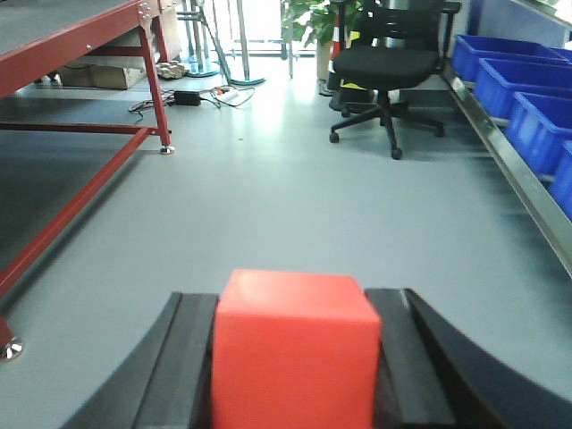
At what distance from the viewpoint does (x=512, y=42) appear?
2345 mm

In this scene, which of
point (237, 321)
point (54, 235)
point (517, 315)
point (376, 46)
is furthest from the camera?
point (376, 46)

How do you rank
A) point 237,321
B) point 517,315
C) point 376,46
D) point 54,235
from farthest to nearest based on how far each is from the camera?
point 376,46 → point 54,235 → point 517,315 → point 237,321

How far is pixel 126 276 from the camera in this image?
1.603 meters

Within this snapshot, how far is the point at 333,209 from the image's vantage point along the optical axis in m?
1.905

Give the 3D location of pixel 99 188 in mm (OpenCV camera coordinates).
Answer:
(-798, -44, 1923)

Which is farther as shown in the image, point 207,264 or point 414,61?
point 414,61

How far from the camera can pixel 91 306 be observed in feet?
4.895

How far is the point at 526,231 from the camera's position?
1.729 metres

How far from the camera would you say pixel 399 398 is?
0.250 ft

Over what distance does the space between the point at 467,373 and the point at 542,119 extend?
62.46 inches

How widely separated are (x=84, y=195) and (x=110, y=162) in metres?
0.268

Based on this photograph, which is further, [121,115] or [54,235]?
[121,115]

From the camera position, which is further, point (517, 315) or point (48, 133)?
point (48, 133)

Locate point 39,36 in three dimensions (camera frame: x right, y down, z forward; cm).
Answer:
(-80.6, -53.5, 147.4)

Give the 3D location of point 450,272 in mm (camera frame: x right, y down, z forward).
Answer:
(581, 260, 1560)

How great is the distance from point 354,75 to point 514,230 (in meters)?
1.006

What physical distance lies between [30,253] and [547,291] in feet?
5.684

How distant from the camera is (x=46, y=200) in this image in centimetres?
203.8

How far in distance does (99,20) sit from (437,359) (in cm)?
194.1

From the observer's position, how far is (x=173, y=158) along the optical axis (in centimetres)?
237.7

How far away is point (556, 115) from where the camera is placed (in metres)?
1.623

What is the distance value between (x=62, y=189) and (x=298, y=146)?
120.0cm
